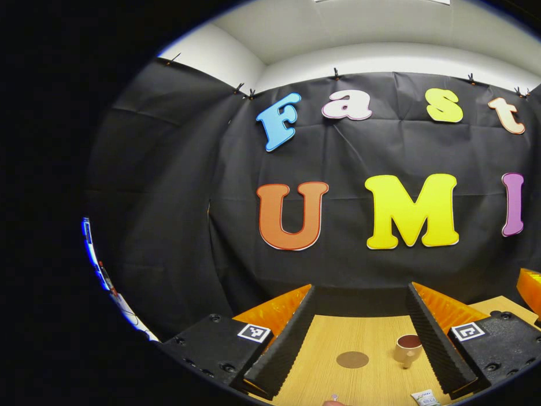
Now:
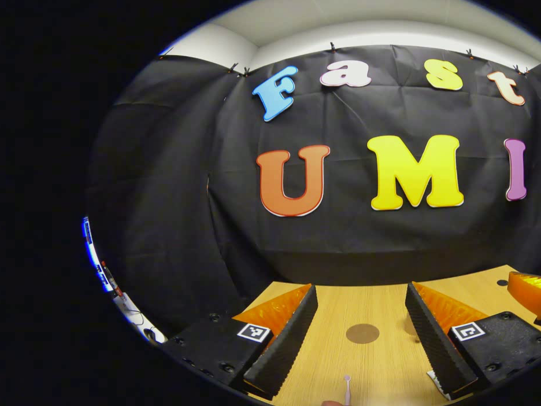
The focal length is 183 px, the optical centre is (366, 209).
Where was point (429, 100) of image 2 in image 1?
[428, 135]
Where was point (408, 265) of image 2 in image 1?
[401, 301]
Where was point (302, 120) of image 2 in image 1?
[302, 153]
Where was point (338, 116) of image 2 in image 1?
[338, 151]
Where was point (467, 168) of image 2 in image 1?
[464, 206]
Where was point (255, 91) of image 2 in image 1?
[259, 117]
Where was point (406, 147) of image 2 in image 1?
[403, 187]
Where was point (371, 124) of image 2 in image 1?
[370, 162]
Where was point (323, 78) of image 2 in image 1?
[325, 110]
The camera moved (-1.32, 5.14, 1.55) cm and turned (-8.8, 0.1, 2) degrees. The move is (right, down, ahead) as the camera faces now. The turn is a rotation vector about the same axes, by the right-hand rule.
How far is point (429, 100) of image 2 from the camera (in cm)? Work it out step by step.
In image 1: (428, 135)
Lens distortion: too large to triangulate
Depth ≈ 57.2 cm
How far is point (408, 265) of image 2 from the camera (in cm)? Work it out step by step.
In image 1: (401, 301)
Lens distortion: too large to triangulate
Depth ≈ 61.8 cm
